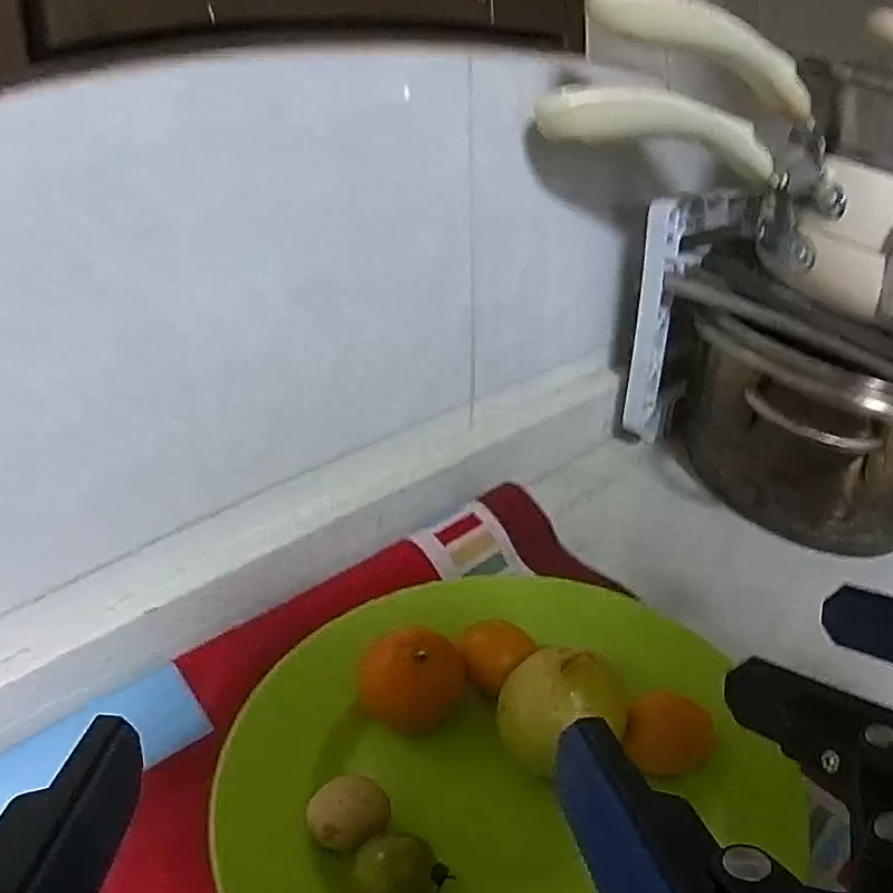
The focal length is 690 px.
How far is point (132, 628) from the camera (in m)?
0.275
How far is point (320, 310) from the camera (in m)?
0.276
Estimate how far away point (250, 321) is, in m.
0.259
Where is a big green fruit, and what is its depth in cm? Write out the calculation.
Position in the image: (564, 683)
Endpoints: (500, 738), (616, 674)
Apparent size = √((616 − 500)² + (738 − 674)²) = 132 px
Physical size ≈ 4.6 cm
Depth = focal length × physical size ÷ apparent size = 690 × 4.6 ÷ 132 = 24.0 cm
